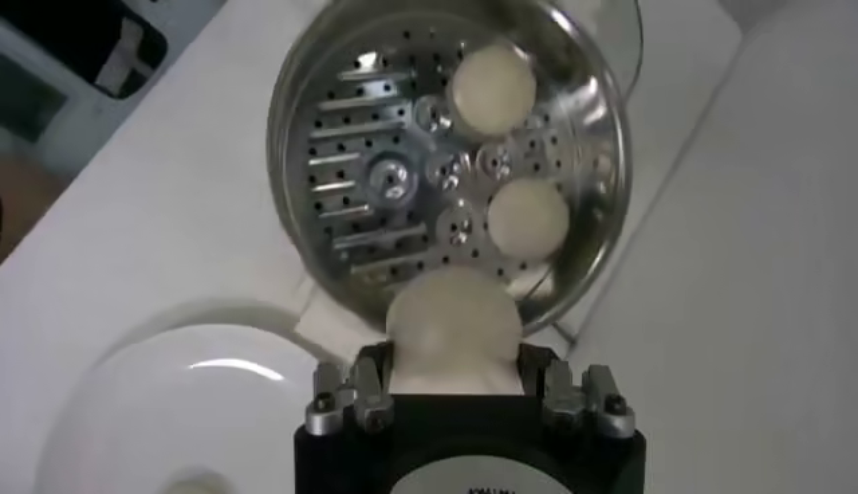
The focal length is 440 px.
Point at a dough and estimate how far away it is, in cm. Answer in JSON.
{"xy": [528, 210], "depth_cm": 38.6}
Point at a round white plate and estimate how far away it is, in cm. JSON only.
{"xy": [182, 418], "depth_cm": 47.4}
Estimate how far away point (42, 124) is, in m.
0.88
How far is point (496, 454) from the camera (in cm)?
13.4
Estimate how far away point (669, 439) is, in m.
0.54
